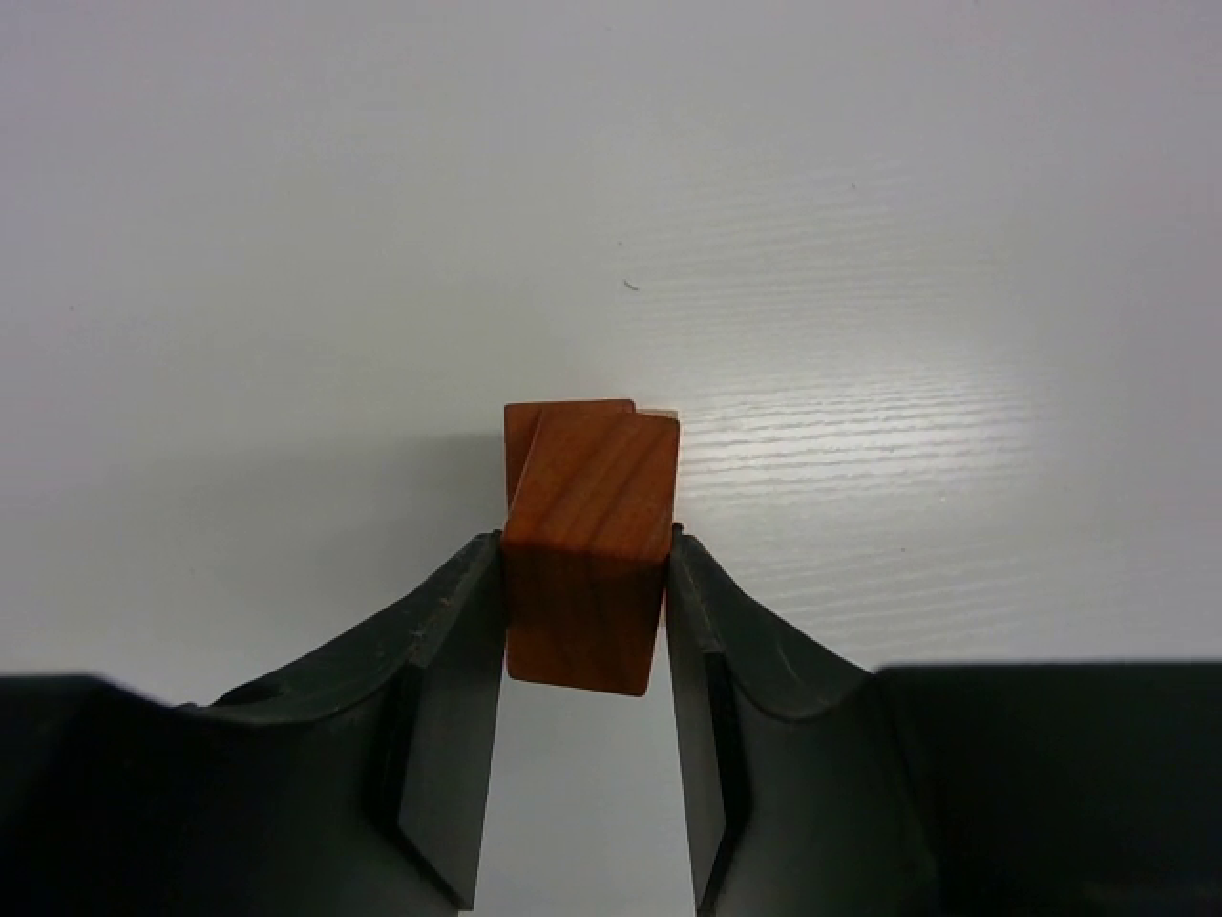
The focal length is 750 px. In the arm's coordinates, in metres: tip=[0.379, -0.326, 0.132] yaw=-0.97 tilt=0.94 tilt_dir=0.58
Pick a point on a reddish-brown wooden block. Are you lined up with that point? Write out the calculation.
Reddish-brown wooden block: at (592, 545)
Where the gripper would land if it went straight down: (584, 552)
Error right in the picture ≈ 0.001 m
Error up in the picture ≈ 0.002 m
Picture right, in the arm's axes = (cos(yaw), sin(yaw)) = (cos(-0.97), sin(-0.97)) = (0.565, -0.825)
Picture up, in the arm's axes = (-sin(yaw), cos(yaw)) = (0.825, 0.565)
Move = error right * picture right + error up * picture up = 0.001 * (0.565, -0.825) + 0.002 * (0.825, 0.565) = (0.002, 0.000) m
Target = tip + move = (0.379, -0.326) + (0.002, 0.000) = (0.381, -0.326) m
Distance to move = sqrt(0.002^2 + 0.000^2) = 0.002 m
Lined up (within 0.02 m)? 0.002 < 0.02, so yes
